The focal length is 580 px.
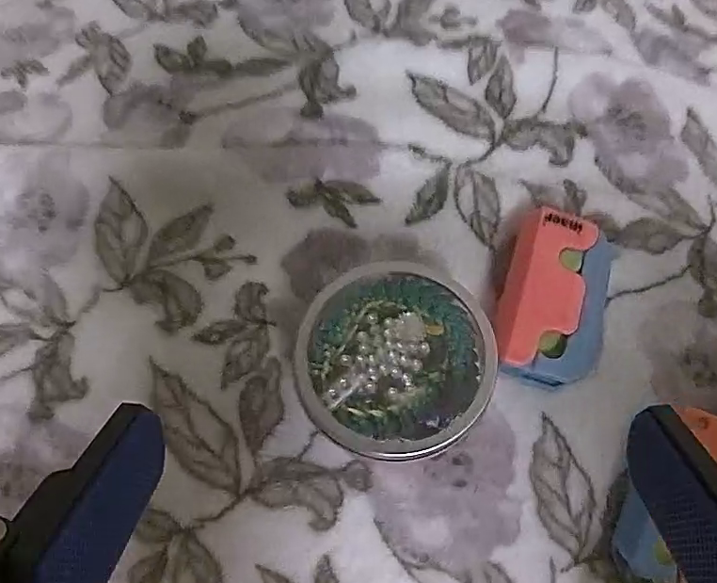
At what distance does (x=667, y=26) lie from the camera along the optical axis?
0.998 ft

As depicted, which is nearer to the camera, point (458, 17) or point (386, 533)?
point (386, 533)

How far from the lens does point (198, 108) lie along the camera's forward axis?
27.2 centimetres

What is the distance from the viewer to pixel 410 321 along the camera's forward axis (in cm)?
19.9

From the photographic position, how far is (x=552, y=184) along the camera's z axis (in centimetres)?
25.5

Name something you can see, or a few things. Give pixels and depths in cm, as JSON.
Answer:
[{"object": "round tin", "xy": [397, 362], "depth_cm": 19.5}]

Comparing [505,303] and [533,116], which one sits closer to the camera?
[505,303]

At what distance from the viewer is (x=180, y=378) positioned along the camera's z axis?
0.724 feet

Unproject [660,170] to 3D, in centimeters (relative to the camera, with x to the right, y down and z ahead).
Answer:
(15.2, -5.9, 25.9)

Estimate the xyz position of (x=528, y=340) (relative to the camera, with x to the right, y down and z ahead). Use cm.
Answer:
(6.3, 1.9, 20.8)

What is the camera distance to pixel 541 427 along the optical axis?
215 mm

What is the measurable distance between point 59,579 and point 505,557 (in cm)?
16.9

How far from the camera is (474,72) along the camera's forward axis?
28.1cm

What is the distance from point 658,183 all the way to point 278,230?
18.5 cm

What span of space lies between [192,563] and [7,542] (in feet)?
0.461

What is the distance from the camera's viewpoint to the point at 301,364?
7.54 inches

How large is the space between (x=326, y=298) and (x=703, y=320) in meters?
0.171

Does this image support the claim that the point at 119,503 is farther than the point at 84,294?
No
